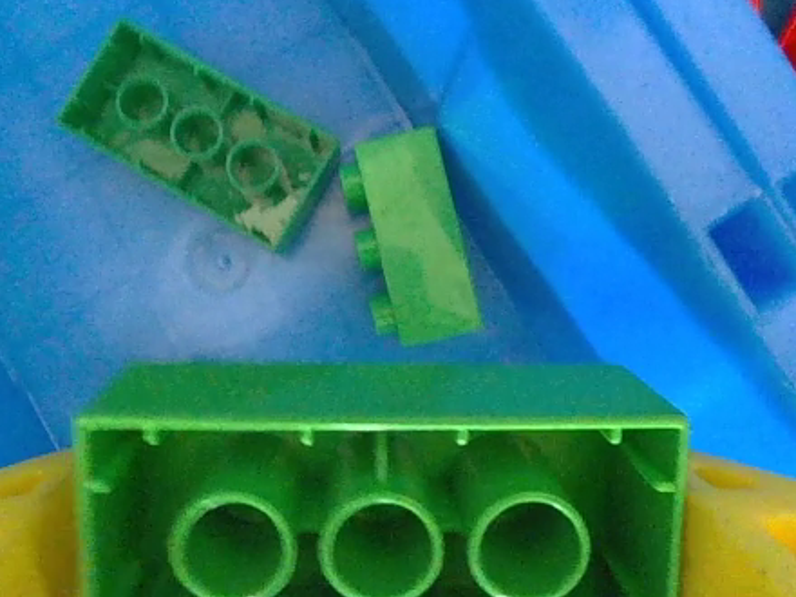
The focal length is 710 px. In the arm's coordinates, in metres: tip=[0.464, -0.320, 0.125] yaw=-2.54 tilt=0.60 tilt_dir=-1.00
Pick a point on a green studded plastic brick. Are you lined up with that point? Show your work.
Green studded plastic brick: at (301, 509)
Going straight down, the gripper lands at: (367, 484)
Error right in the image ≈ -0.008 m
Error up in the image ≈ -0.001 m
Image right, in the arm's axes = (cos(yaw), sin(yaw)) = (cos(-2.54), sin(-2.54)) = (-0.824, -0.566)
Image up, in the arm's axes = (-sin(yaw), cos(yaw)) = (0.566, -0.824)
Move = error right * image right + error up * image up = -0.008 * (-0.824, -0.566) + (-0.001) * (0.566, -0.824) = (0.006, 0.005) m
Target = tip + move = (0.464, -0.320) + (0.006, 0.005) = (0.470, -0.315) m
Length of the move = sqrt(0.006^2 + 0.005^2) = 0.008 m
Lined up (within 0.02 m)? 0.008 < 0.02, so yes
